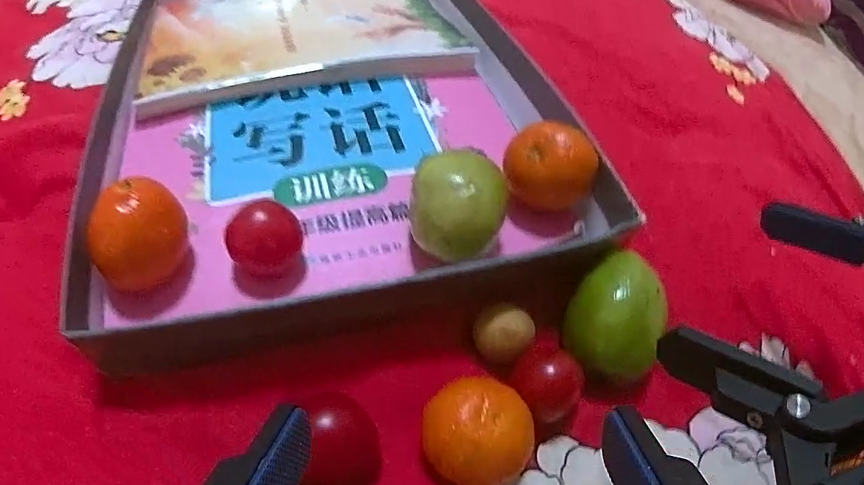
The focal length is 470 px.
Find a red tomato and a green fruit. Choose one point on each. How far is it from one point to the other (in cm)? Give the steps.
Red tomato: pixel (264, 238), depth ≈ 15.6 cm
Green fruit: pixel (458, 203), depth ≈ 16.4 cm
Difference in the image plane ≈ 6.9 cm
Depth difference = 16.4 - 15.6 = 0.8 cm
Total distance = √(difference in the image plane² + depth difference²) = √(6.9² + 0.8²) = 6.9 cm
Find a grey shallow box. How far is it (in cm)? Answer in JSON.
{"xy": [346, 319], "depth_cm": 15.9}
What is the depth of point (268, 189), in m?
0.193
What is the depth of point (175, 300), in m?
0.156
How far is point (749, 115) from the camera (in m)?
0.315
